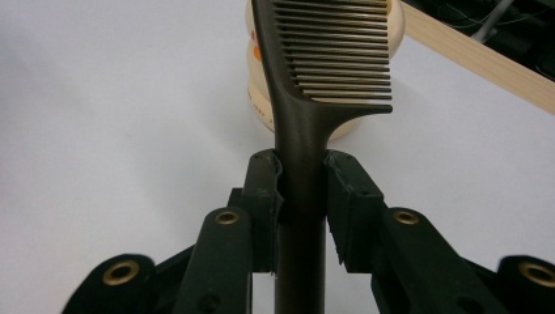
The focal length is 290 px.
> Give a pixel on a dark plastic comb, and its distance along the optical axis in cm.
column 326, row 59, 8 centimetres
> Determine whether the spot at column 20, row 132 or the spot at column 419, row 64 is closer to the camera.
the spot at column 20, row 132
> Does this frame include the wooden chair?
no
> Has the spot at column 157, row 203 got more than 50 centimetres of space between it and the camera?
no
